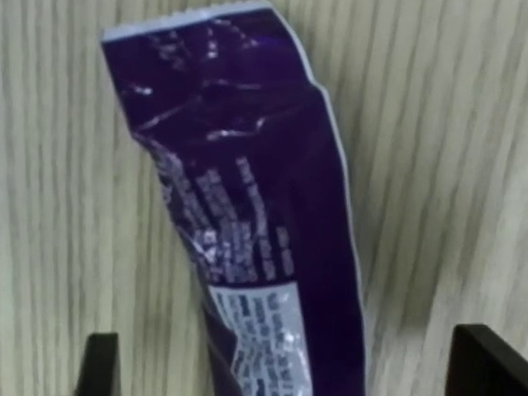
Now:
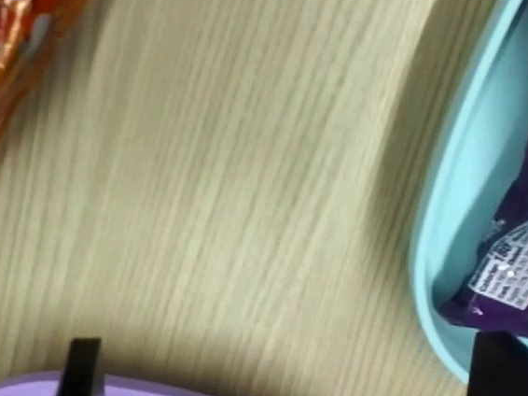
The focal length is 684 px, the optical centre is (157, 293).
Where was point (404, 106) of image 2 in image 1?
out of view
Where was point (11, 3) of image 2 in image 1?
out of view
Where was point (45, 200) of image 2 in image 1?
out of view
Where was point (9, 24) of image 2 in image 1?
out of view
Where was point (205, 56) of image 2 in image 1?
out of view
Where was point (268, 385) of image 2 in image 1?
out of view
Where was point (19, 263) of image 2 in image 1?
out of view
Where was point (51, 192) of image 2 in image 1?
out of view
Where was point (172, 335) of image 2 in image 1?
out of view
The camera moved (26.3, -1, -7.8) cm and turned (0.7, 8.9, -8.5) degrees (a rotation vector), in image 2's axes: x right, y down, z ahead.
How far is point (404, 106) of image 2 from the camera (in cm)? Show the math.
Same point in image 1: out of view, so can't triangulate
Estimated depth: about 24.7 cm
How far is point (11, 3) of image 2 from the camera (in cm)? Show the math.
Same point in image 1: out of view, so can't triangulate
Estimated depth: about 18.8 cm
